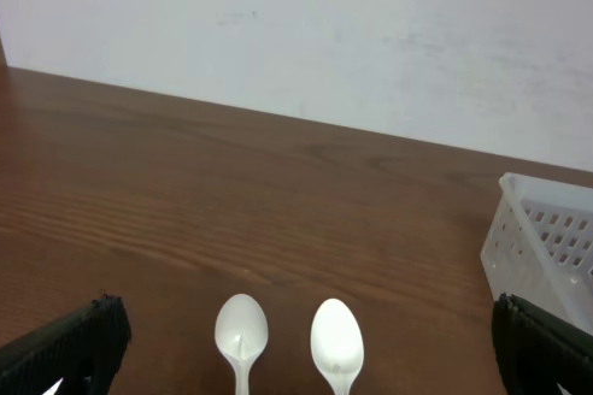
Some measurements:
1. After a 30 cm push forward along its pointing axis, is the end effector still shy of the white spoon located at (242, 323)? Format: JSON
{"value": false}
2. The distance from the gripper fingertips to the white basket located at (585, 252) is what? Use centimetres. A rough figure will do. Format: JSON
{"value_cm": 40}
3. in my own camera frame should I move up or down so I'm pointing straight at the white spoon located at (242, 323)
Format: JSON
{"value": "down"}
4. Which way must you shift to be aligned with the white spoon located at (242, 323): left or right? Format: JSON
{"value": "left"}
